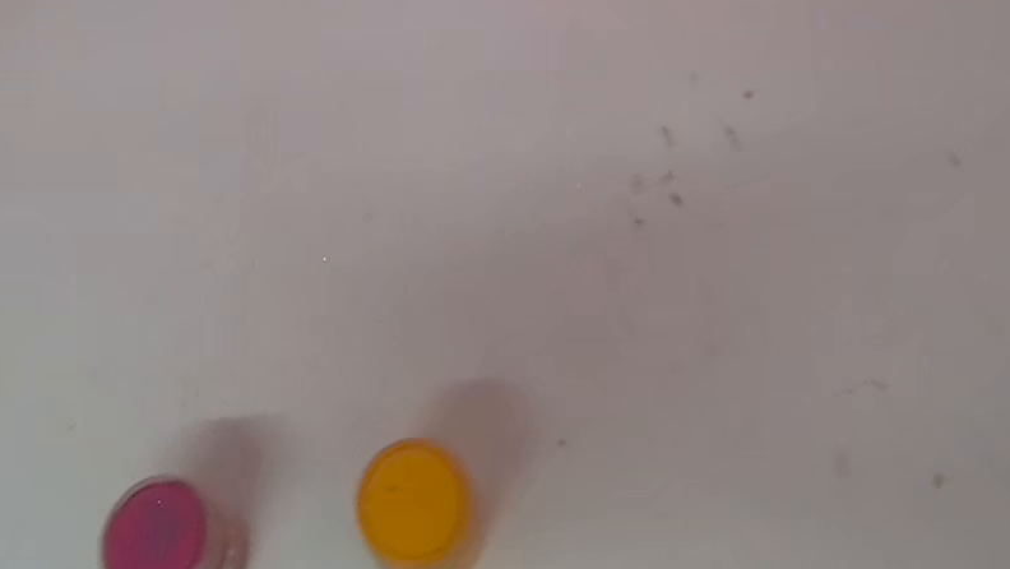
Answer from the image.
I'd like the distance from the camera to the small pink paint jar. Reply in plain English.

Its depth is about 0.238 m.

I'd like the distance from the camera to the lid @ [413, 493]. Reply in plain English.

Its depth is about 0.236 m.

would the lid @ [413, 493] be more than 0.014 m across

Yes

